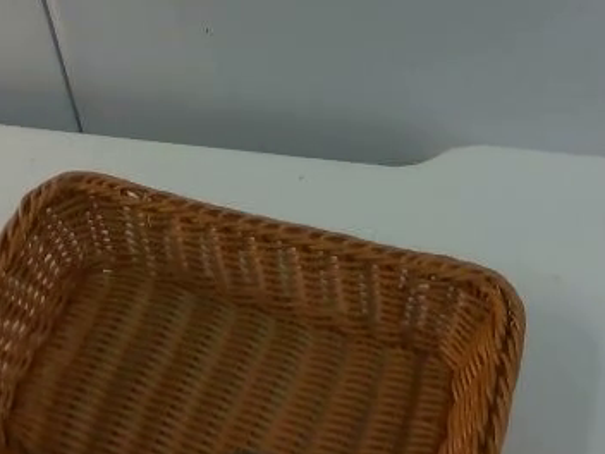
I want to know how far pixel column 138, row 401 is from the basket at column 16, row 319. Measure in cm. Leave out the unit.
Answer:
8.6
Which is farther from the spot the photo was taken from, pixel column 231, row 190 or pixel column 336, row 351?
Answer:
pixel column 231, row 190
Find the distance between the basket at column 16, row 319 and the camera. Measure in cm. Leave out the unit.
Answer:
60.5
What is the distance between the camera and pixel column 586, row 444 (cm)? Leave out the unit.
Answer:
57.3
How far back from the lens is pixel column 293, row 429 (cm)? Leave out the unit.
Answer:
57.4
